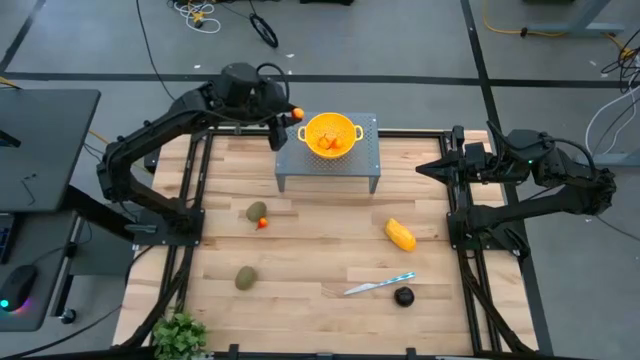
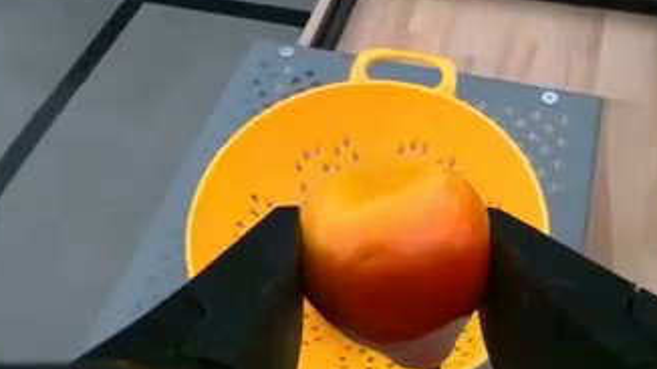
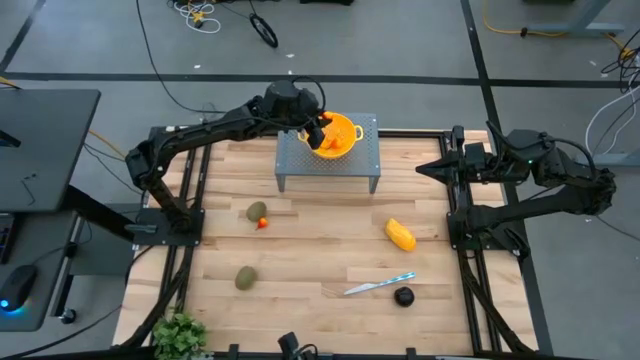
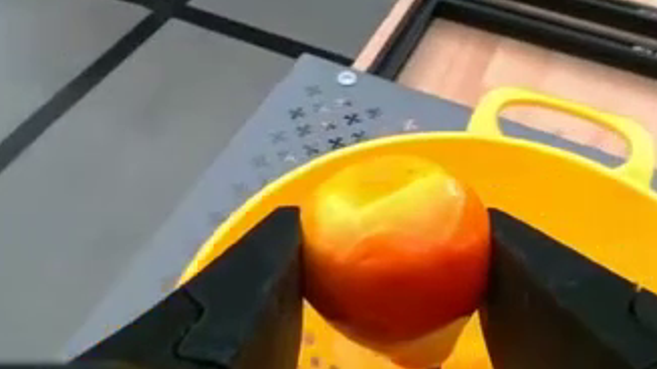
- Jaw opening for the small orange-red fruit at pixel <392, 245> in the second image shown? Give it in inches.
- 1.0 inches
